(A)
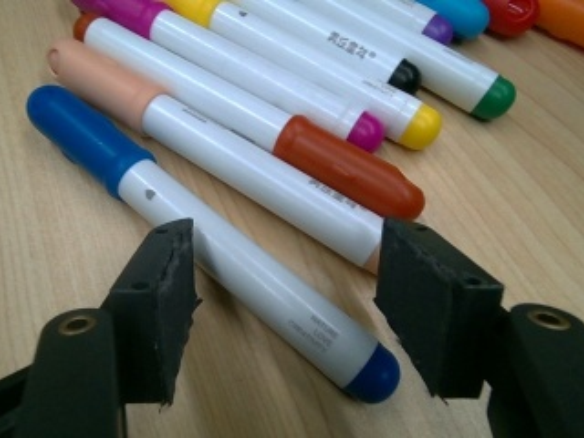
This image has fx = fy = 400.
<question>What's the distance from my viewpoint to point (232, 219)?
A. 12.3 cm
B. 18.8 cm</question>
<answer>A</answer>
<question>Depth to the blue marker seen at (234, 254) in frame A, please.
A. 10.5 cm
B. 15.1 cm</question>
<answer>A</answer>
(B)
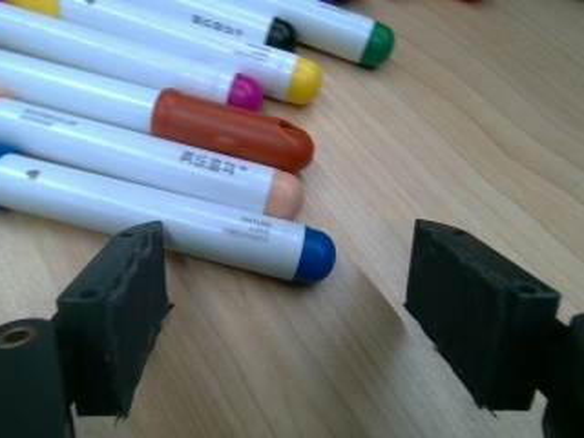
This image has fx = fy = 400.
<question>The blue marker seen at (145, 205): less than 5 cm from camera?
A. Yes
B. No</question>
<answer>B</answer>
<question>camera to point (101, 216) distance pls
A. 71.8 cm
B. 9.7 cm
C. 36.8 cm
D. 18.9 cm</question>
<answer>B</answer>
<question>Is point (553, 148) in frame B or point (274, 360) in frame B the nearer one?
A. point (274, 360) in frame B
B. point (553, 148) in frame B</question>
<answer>A</answer>
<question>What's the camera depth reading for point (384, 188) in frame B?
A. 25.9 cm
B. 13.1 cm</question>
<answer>B</answer>
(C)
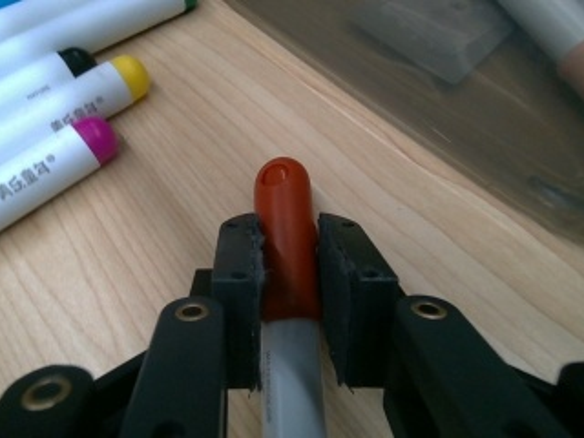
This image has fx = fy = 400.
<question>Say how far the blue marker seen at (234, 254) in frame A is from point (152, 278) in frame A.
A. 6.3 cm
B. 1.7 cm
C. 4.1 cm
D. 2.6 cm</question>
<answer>C</answer>
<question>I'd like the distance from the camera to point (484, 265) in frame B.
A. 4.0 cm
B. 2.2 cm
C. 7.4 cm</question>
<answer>C</answer>
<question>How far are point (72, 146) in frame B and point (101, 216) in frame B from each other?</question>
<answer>2.2 cm</answer>
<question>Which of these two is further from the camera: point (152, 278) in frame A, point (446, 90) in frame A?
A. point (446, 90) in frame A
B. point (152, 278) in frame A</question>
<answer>A</answer>
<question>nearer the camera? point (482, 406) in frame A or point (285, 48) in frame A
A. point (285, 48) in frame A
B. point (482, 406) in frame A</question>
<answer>B</answer>
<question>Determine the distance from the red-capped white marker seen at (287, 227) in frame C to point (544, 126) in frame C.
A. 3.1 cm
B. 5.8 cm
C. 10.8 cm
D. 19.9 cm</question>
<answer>C</answer>
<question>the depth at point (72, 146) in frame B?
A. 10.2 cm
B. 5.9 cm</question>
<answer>A</answer>
